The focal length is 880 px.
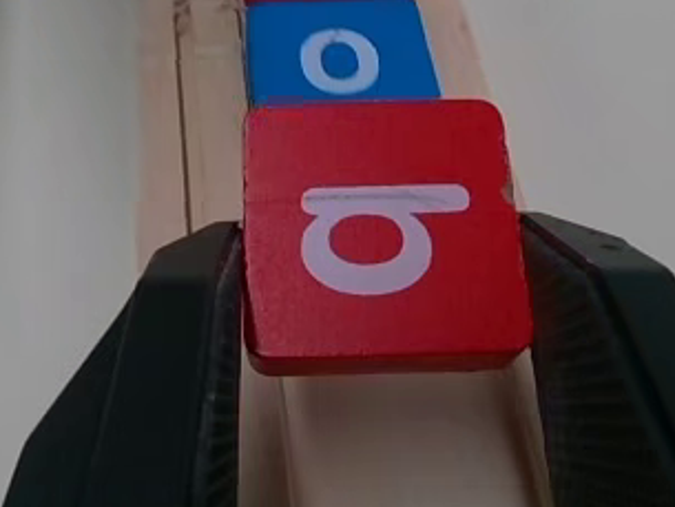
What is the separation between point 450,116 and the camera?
10.5 cm

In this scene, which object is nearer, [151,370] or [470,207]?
[151,370]

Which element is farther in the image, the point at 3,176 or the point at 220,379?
the point at 3,176

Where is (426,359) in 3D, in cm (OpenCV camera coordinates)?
(0.9, 1.1, 9.3)

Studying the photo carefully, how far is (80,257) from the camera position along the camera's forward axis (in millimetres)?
134

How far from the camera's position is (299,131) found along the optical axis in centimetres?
10.3

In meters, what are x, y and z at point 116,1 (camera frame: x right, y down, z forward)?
(-0.041, -0.047, 0.158)

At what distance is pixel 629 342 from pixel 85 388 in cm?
4.4

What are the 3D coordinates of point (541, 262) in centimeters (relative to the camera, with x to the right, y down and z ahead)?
(2.2, 0.1, 9.6)

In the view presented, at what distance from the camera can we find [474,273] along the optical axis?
9.5 centimetres

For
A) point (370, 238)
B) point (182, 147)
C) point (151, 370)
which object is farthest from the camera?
point (182, 147)

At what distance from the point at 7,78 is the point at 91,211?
33mm

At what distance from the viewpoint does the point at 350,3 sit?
131mm

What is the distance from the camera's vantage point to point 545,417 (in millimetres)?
98

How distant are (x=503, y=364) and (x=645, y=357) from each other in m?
0.03

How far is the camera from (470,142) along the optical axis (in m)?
0.10

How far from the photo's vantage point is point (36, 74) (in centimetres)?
15.0

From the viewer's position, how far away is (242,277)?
0.312 ft

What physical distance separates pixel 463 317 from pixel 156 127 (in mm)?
70

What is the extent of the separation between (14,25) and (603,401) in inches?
4.97

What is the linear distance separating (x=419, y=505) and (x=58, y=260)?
66 millimetres

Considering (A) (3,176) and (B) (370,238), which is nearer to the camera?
(B) (370,238)

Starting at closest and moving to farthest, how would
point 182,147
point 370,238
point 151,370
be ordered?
1. point 151,370
2. point 370,238
3. point 182,147
